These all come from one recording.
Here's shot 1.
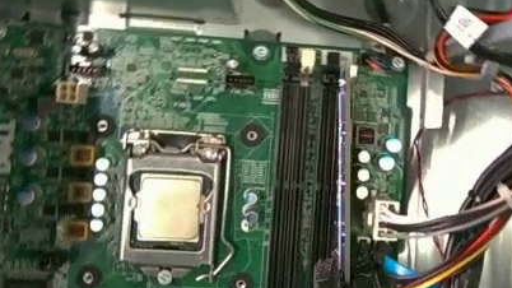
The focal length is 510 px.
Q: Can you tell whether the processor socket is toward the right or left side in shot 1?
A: left
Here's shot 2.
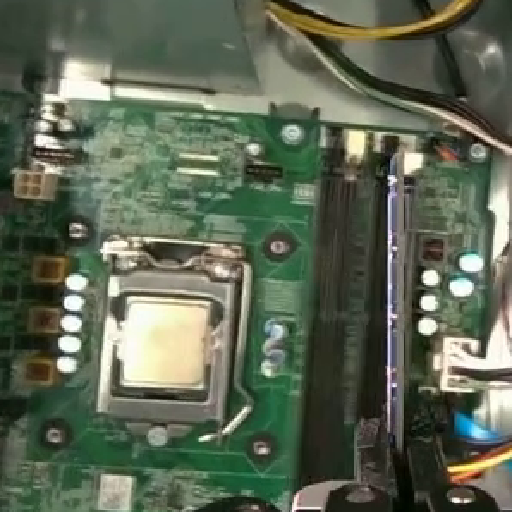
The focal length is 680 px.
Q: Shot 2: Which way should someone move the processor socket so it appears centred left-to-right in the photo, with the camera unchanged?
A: right
